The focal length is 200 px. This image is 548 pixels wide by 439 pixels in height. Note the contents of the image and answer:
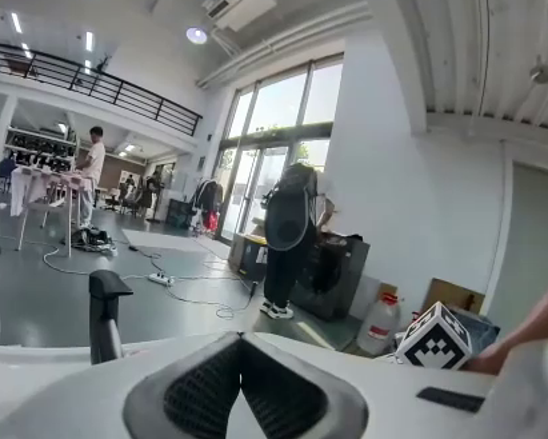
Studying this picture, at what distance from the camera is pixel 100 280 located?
0.597 ft

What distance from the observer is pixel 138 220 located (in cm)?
410.2

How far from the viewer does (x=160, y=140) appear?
498.6 cm

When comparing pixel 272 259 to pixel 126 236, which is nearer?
pixel 272 259

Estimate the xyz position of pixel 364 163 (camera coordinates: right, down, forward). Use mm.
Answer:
(1245, -765, 2685)

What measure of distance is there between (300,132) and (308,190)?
9.019 ft

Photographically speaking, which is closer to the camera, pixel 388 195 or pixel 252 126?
pixel 388 195

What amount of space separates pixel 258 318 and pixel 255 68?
5.62m

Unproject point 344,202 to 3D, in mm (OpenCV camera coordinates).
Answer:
(975, -242, 2776)

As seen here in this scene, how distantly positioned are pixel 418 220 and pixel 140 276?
298.7cm

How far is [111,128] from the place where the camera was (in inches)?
167.48

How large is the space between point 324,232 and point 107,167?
7.24m

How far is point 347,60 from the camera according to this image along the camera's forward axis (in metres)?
3.05

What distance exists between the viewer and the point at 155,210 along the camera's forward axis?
5.05m

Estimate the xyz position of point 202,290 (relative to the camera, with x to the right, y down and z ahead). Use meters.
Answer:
(-0.661, 0.663, 1.726)

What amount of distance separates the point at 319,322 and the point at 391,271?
109.9 centimetres

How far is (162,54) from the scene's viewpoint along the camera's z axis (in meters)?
4.33

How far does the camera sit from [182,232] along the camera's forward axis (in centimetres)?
423.5

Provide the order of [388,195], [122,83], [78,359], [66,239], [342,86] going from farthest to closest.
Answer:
[122,83] > [342,86] > [388,195] > [66,239] > [78,359]

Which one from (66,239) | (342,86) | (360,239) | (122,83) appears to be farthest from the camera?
(122,83)

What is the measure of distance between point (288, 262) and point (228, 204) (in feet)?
11.24

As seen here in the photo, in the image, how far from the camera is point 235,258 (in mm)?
2883

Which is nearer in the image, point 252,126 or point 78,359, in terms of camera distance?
point 78,359
